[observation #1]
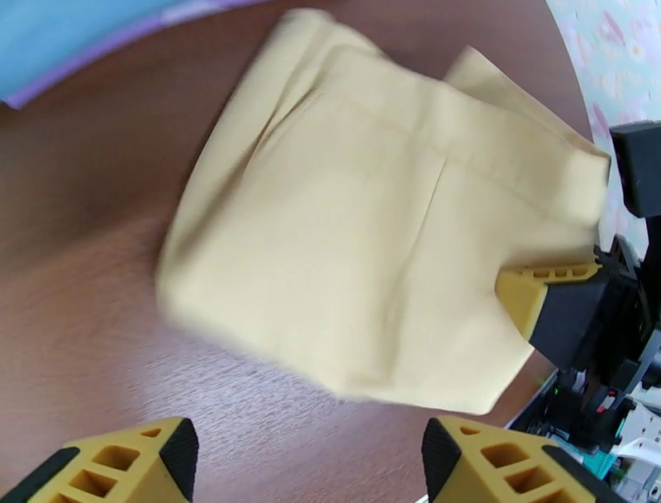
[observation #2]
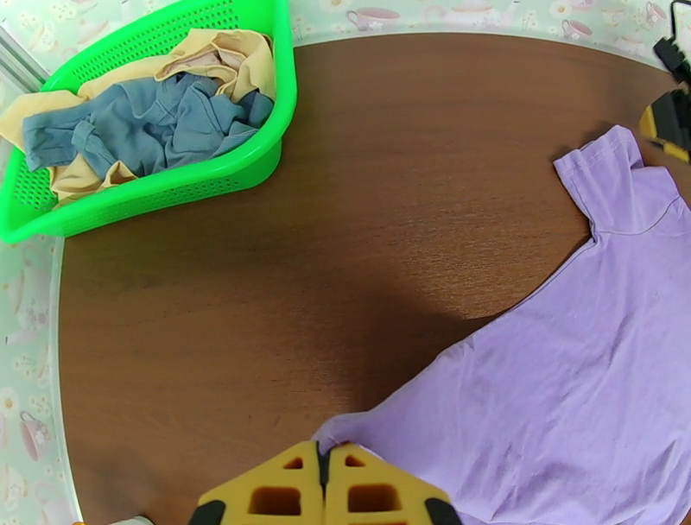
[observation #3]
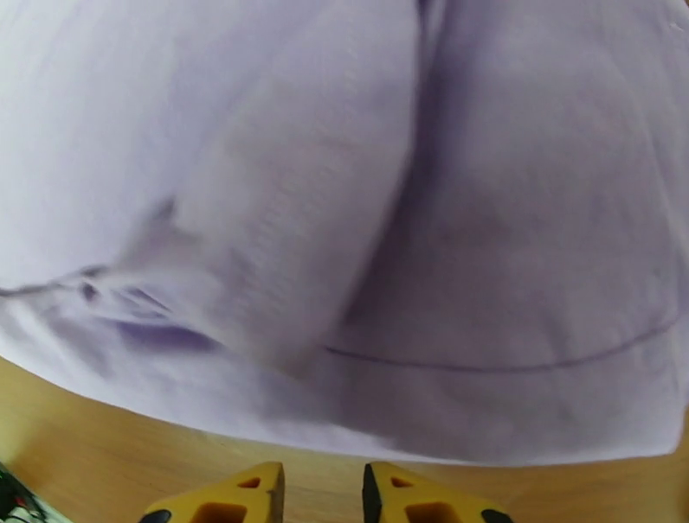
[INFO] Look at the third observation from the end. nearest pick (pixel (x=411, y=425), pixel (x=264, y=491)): pixel (x=264, y=491)
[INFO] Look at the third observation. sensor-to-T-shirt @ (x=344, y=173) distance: 90 mm
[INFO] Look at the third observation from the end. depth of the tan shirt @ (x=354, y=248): 203 mm
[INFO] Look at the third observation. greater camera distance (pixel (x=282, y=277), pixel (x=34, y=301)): pixel (x=34, y=301)
